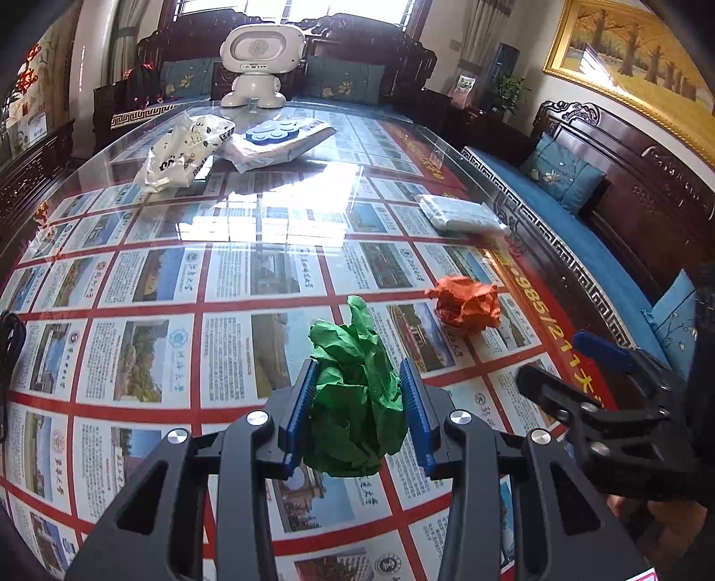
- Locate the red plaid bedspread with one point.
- not visible
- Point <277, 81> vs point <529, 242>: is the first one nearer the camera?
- no
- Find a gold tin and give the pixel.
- can't see any gold tin
